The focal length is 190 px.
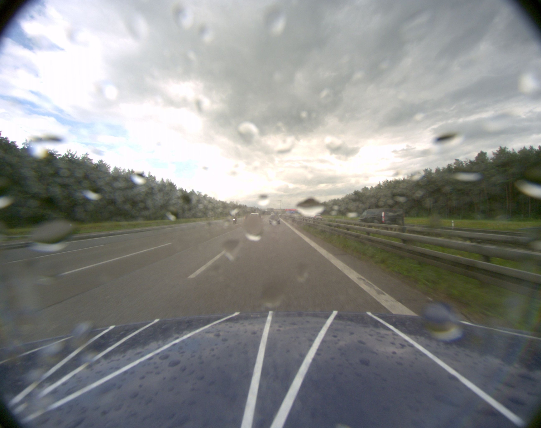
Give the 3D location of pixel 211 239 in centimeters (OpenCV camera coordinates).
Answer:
(-405, 157, 1280)

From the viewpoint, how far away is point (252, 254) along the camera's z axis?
784cm

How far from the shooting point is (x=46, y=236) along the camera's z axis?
17014 mm

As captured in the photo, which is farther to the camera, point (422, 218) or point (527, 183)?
point (527, 183)

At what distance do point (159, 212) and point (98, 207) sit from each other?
50.5 ft

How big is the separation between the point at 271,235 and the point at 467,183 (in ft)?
186

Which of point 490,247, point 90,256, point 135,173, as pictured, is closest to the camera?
point 490,247

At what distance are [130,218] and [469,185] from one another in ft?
259

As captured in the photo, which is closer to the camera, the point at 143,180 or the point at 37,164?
the point at 37,164

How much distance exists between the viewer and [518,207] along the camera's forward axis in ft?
130

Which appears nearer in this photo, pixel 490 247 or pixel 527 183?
pixel 490 247

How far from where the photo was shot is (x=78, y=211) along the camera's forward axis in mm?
35773

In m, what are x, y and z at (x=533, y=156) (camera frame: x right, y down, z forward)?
(47.83, -10.84, 34.66)

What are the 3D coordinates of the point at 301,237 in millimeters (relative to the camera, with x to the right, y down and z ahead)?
(1890, 1370, 11991)

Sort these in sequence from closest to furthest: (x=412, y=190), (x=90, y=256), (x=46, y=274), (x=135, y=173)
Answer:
(x=46, y=274) < (x=90, y=256) < (x=135, y=173) < (x=412, y=190)

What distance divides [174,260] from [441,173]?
235 feet

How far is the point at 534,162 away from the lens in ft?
111

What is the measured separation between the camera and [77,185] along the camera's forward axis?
104 ft

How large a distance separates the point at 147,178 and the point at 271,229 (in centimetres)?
5920

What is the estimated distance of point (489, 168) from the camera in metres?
38.4

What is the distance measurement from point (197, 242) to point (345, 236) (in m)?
8.36

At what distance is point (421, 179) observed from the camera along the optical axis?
183 feet

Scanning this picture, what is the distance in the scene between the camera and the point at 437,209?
60593 millimetres
